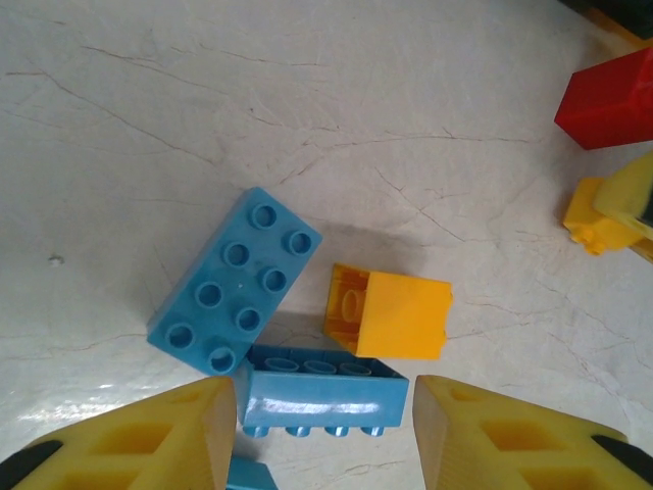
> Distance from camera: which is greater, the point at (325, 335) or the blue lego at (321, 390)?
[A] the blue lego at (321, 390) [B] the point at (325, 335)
B
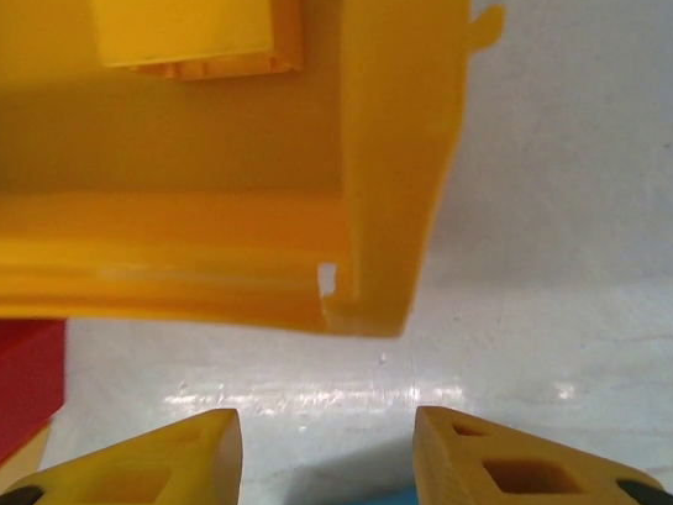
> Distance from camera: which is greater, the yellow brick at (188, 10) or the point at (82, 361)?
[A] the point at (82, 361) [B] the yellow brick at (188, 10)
A
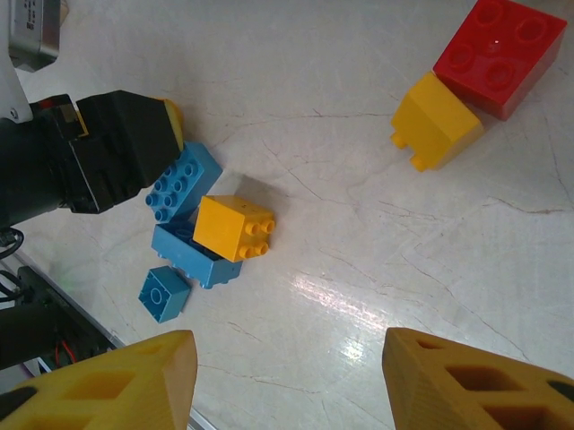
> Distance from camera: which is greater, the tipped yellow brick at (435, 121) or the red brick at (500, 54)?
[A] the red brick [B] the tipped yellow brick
B
